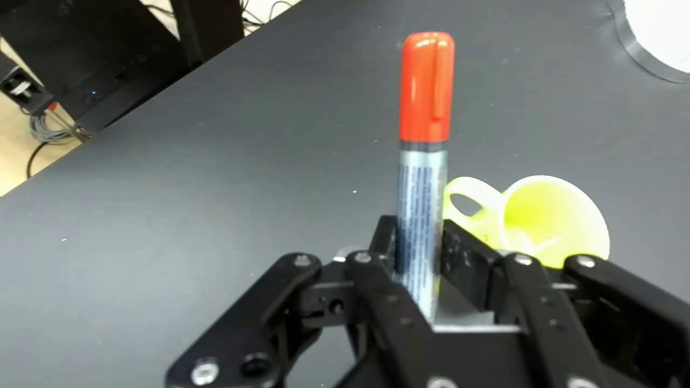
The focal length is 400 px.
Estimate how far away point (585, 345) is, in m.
0.079
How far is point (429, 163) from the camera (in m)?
0.146
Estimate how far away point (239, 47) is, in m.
0.429
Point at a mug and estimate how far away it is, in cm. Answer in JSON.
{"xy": [540, 220], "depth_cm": 34.6}
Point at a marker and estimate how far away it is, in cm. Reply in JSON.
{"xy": [429, 46], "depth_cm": 13.5}
